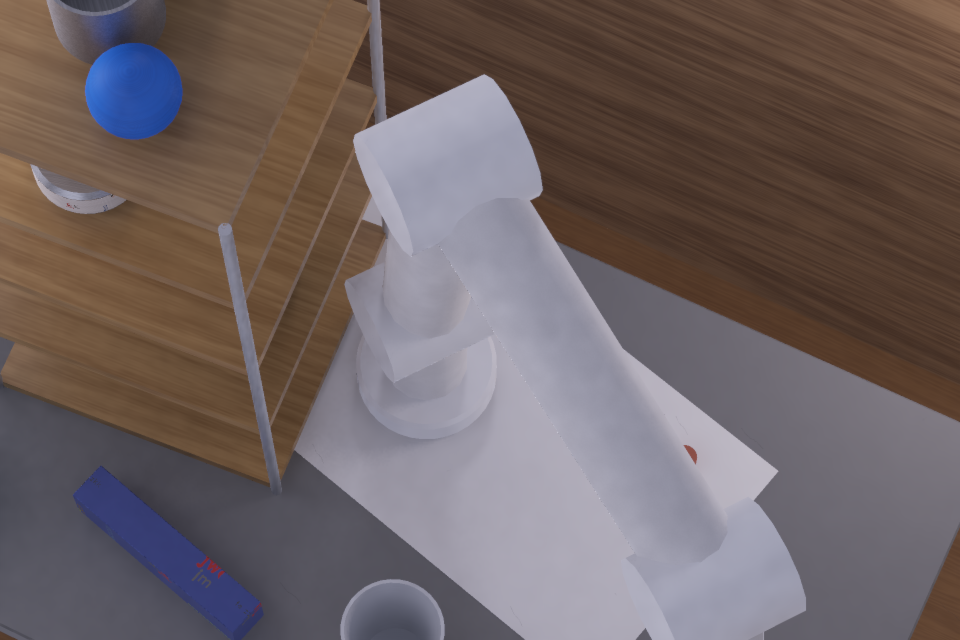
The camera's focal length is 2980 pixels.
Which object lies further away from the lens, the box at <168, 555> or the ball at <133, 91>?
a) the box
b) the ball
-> a
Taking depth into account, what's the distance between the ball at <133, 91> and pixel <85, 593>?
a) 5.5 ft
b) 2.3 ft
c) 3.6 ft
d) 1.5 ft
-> b
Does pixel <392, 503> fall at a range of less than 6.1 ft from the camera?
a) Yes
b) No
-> b
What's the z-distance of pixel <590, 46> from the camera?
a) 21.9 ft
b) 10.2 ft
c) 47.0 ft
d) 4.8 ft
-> b
